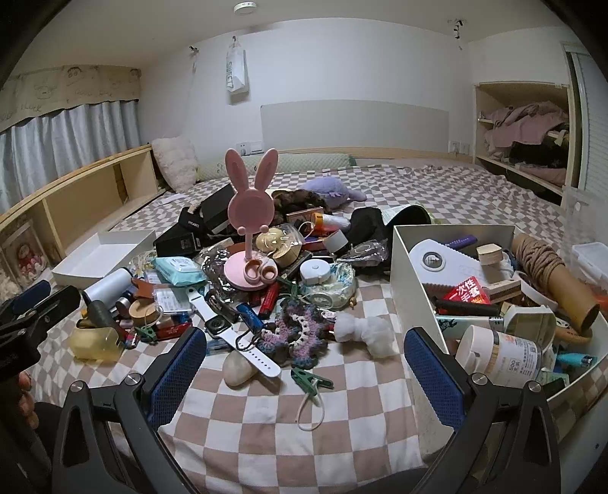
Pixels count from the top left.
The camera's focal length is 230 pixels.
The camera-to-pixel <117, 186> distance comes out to 966 millimeters.
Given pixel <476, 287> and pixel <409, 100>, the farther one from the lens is pixel <409, 100>.
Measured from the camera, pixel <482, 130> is 1043 millimeters away.
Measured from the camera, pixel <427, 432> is 156 millimeters away.
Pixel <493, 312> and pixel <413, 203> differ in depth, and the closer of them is pixel <493, 312>.
